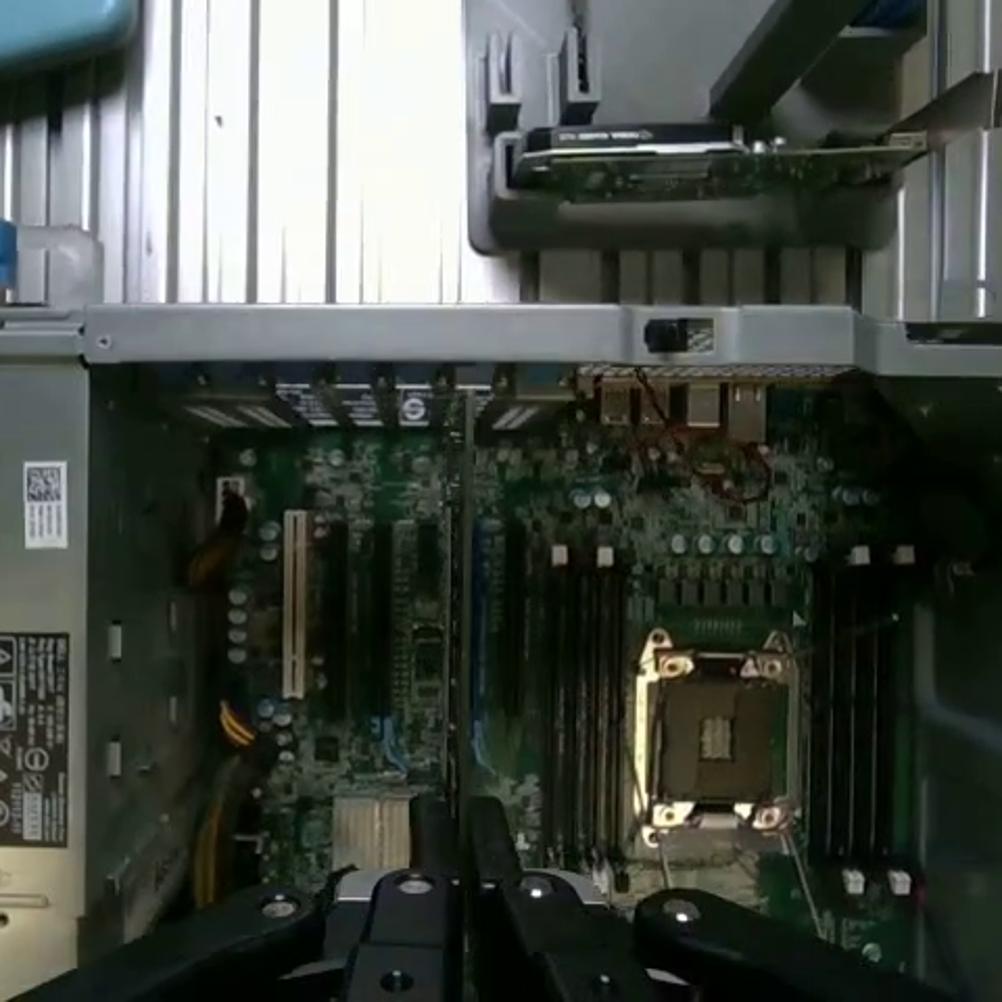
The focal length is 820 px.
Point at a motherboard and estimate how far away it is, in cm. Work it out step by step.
Position in the image: (623, 606)
Opposite edges: (222, 659), (904, 672)
Apparent size = sqrt((904 - 222)^2 + (672 - 659)^2) = 682 px
Actual size: about 32.1 cm
Distance from the camera = focal length * actual size / apparent size = 820 * 32.1 / 682 = 38.6 cm
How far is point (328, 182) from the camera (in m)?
0.409
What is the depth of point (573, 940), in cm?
9.3
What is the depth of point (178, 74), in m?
0.410
